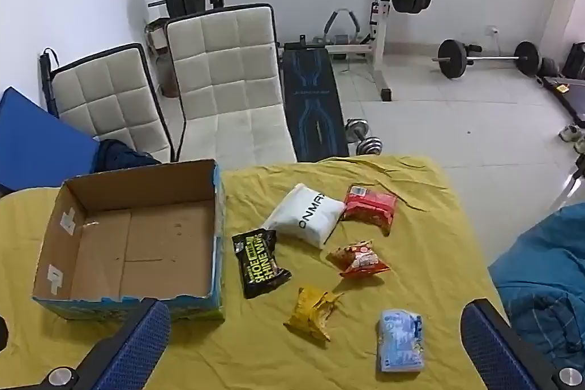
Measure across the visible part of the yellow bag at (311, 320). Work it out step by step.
Actual size ~ 7.7 cm
Edges: (305, 337), (322, 290)
Size in pixels = sqrt((322 - 305)**2 + (337 - 290)**2) = 50 px
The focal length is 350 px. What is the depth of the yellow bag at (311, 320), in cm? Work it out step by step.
Depth = focal length * actual size / size in pixels = 350 * 7.7 / 50 = 53.9 cm
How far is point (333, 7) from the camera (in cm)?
200.5
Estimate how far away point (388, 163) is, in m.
0.722
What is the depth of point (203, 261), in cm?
57.2
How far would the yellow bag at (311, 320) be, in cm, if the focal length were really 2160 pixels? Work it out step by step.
Depth = focal length * actual size / size in pixels = 2160 * 7.7 / 50 = 332.6 cm
